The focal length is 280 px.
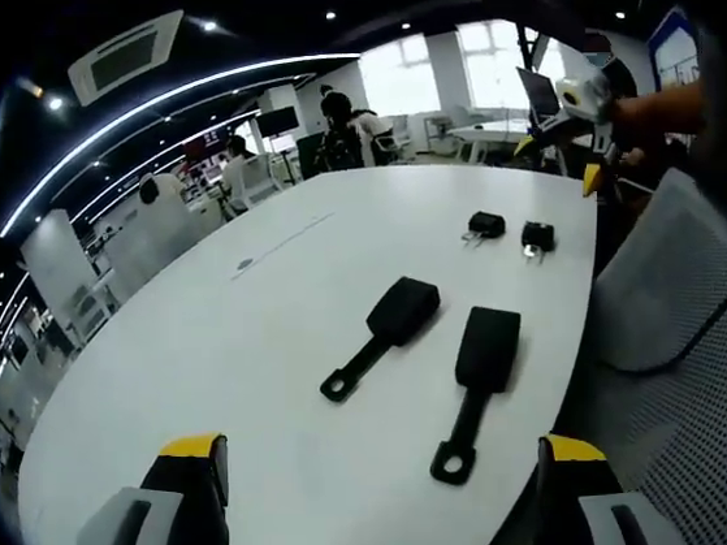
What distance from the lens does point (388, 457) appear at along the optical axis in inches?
6.83

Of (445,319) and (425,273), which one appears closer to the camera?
(445,319)

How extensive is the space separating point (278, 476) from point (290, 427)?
0.164ft

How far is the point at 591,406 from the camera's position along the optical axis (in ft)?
0.51

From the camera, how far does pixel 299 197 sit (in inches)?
36.59

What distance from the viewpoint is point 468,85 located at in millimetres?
3365

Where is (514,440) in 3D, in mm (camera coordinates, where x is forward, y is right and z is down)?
(153, 111, 122)

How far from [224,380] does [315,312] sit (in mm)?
147

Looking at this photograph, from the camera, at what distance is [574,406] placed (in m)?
0.17

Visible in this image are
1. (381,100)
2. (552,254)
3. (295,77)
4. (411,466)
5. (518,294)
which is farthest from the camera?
(295,77)

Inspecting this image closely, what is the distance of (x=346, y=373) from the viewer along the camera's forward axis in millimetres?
246

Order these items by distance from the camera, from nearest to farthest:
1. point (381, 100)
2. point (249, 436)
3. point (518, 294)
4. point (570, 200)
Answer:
point (249, 436)
point (518, 294)
point (570, 200)
point (381, 100)

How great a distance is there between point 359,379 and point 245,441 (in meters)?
0.13

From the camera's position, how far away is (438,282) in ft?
1.09

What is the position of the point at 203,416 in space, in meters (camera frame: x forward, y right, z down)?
(0.244, -0.187, 0.158)

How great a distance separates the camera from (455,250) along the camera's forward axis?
1.257 feet

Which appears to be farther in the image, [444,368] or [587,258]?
[587,258]

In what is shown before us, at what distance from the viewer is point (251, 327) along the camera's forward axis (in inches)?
14.18

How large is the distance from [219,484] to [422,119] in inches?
194.57

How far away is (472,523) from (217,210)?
3353 millimetres

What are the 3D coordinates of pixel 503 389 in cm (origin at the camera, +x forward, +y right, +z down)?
(18.7, 11.4, 9.3)

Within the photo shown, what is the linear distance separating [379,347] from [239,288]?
323 millimetres

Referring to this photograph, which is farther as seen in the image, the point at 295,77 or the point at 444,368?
the point at 295,77
